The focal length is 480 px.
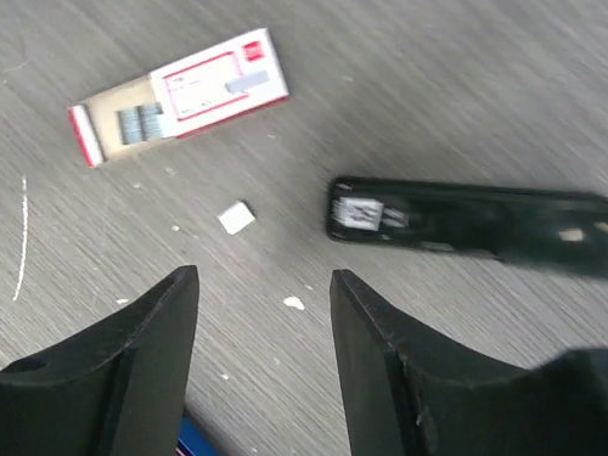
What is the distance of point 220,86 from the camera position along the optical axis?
257 mm

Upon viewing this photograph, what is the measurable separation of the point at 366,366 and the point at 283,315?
188 mm

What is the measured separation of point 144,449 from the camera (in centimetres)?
8.7

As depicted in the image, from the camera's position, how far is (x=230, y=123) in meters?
0.272

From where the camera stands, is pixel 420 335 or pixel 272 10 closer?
pixel 420 335

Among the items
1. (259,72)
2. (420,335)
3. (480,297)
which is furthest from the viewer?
(480,297)

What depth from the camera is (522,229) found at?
20.4cm

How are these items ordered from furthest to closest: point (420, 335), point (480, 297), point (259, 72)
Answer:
point (480, 297) → point (259, 72) → point (420, 335)

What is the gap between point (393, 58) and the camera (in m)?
0.263

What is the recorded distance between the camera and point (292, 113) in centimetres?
26.9

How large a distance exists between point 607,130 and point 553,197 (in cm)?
4.5

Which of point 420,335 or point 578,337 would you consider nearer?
point 420,335

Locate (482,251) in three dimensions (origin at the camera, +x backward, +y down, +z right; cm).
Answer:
(-21.2, 1.0, 7.7)

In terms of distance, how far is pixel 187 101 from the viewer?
25.9 cm

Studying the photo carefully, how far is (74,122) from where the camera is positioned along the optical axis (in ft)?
0.876

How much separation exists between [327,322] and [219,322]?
0.212 ft

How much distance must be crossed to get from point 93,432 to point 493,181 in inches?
9.82

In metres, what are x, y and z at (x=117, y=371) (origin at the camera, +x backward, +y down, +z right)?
(-0.073, 0.023, -0.029)

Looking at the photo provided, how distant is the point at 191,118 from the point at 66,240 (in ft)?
0.365

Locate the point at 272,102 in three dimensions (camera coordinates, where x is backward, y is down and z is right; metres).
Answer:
(-0.263, -0.069, -0.017)

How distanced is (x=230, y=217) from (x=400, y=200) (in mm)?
104

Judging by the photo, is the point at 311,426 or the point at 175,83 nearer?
the point at 175,83

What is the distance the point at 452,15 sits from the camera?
25.9cm
